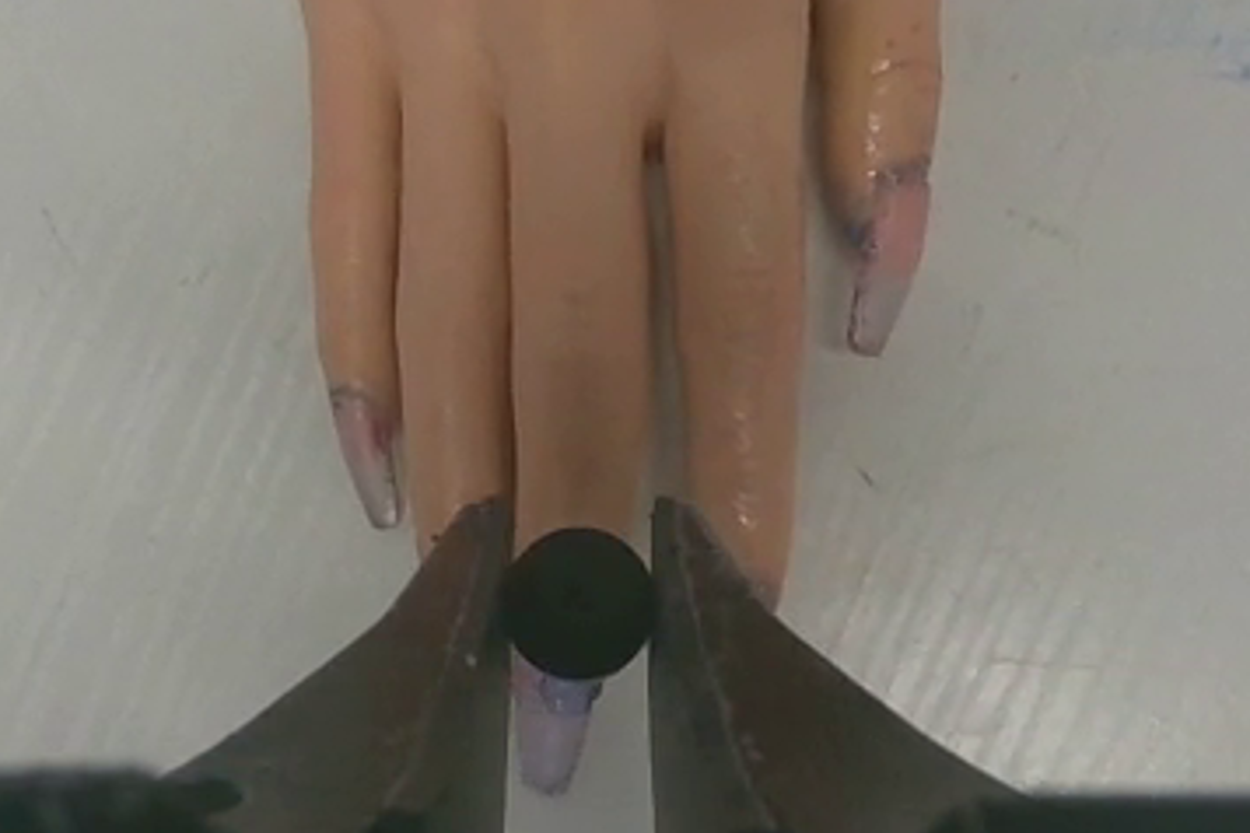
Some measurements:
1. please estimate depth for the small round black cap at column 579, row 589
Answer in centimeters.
12.8 centimeters
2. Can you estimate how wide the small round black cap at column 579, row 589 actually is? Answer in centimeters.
1.4 centimeters
